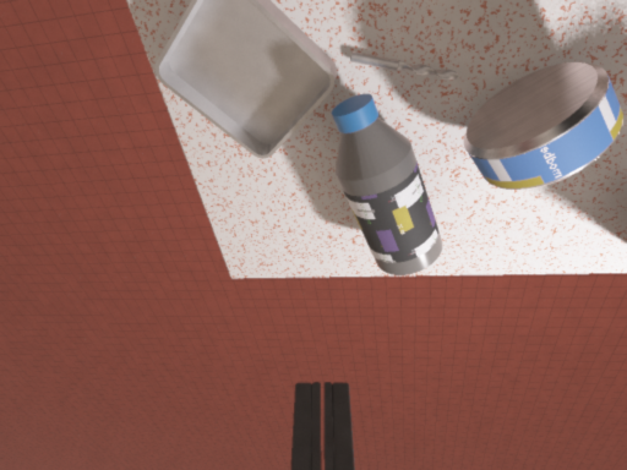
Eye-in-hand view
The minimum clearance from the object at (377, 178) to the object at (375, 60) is 0.8in.
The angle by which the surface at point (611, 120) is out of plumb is 41 degrees.
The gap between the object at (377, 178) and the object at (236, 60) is 0.4in.
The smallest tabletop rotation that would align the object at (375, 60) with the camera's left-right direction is 8 degrees.
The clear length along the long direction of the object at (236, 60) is 3.9in.
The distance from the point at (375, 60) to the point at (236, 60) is 3.9in.
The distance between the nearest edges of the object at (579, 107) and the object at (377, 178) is 1.3in.
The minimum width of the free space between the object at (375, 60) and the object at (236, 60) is 0.4in.
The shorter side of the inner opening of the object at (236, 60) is 3.3in.
